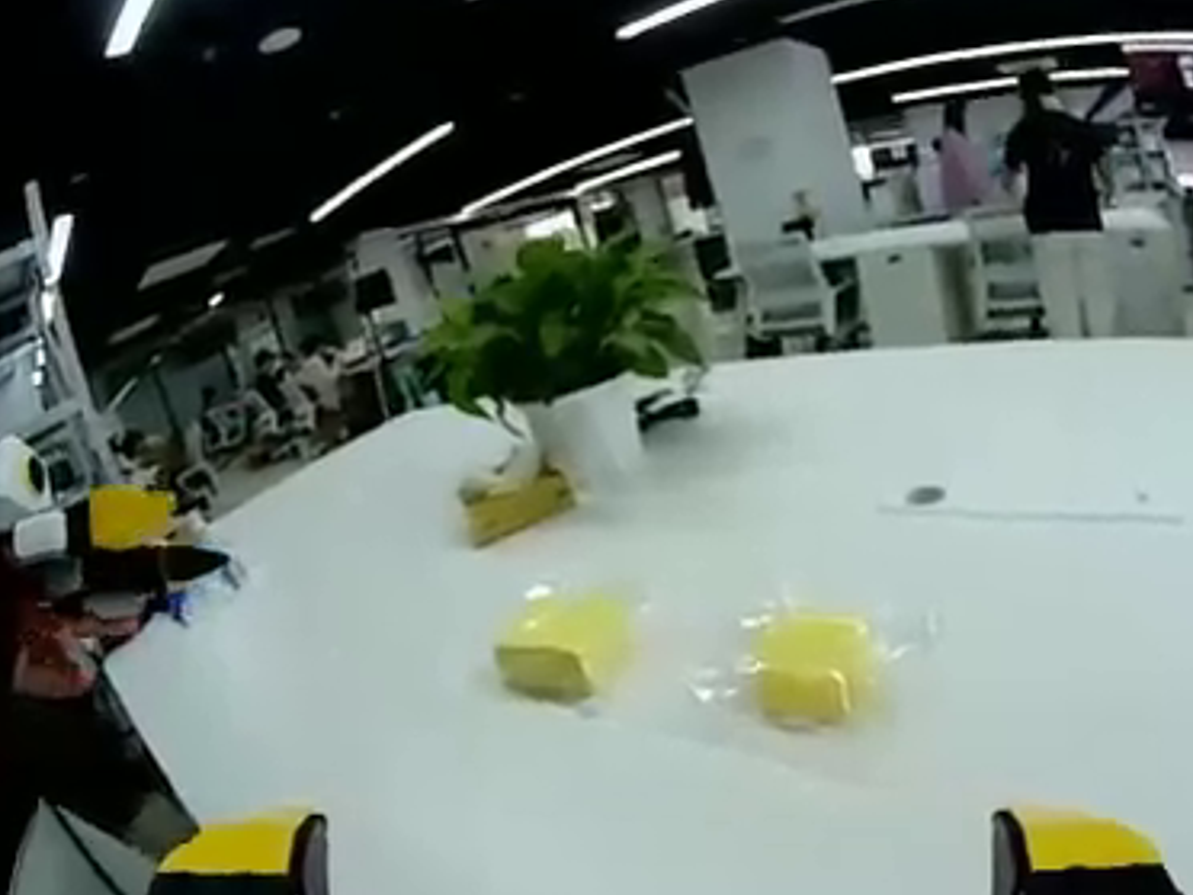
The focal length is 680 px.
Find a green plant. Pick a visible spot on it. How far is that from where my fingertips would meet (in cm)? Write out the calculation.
Where the fingertips would meet: pixel (715, 799), depth ≈ 12.8 cm
Green plant: pixel (578, 319), depth ≈ 79.7 cm
Forward = object depth − fingertip depth = 79.7 − 12.8 = 66.9 cm
Right of the fingertips ≈ -10.9 cm
Down from the fingertips ≈ -30.5 cm
Distance = √(forward² + right² + down²) = √(66.9² + (-10.9)² + (-30.5)²) = 74.3 cm
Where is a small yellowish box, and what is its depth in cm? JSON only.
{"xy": [816, 662], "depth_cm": 39.7}
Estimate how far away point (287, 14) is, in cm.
231.2
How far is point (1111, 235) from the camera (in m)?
2.236
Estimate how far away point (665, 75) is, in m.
4.967
